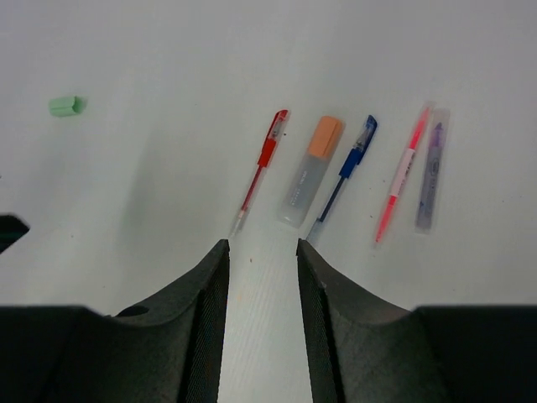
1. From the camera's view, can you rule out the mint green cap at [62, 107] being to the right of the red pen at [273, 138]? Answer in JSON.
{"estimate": "yes"}
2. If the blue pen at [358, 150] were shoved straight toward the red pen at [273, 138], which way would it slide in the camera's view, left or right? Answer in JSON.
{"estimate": "left"}
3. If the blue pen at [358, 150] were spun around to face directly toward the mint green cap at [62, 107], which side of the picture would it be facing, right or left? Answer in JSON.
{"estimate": "left"}
